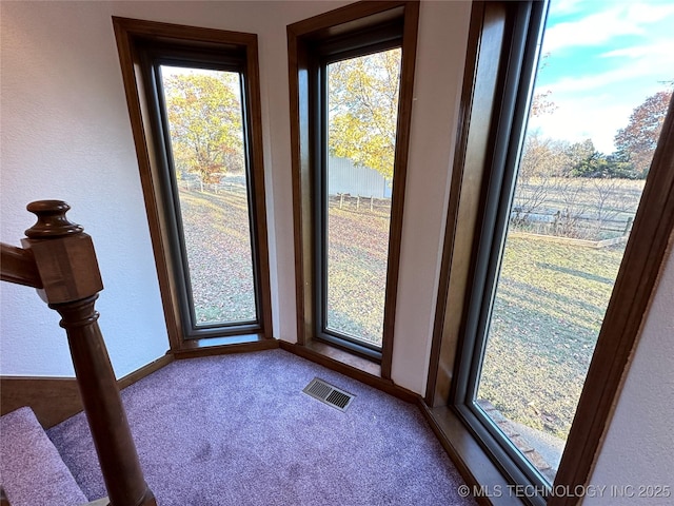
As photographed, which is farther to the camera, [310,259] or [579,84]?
[310,259]

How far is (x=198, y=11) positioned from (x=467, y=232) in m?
1.76

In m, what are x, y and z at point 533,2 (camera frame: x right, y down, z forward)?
(0.68, -0.87, 0.99)

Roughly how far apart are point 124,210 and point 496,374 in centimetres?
210

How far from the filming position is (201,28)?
4.94ft

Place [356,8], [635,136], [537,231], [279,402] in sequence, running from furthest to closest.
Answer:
[279,402], [356,8], [537,231], [635,136]

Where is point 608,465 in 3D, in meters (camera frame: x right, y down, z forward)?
(0.64, 0.50, 0.68)

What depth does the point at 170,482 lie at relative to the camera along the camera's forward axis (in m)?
1.23

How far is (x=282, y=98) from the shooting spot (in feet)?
5.29

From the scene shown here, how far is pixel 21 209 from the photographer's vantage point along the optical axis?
1.26 meters

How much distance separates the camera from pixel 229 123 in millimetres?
1751

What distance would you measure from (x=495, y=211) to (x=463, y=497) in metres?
1.19

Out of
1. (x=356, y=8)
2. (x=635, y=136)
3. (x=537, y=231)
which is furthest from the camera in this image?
(x=356, y=8)

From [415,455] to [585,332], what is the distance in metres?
0.92

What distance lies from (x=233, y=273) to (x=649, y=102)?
209 cm

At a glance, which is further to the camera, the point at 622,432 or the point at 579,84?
the point at 579,84

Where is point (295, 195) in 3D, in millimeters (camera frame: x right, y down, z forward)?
(-252, -348, 1730)

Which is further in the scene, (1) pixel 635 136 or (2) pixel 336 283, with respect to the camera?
(2) pixel 336 283

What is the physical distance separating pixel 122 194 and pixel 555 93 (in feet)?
6.61

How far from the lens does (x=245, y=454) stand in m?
1.35

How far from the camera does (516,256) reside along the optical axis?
46.0 inches

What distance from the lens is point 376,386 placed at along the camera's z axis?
175cm

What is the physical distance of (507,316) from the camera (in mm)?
1232
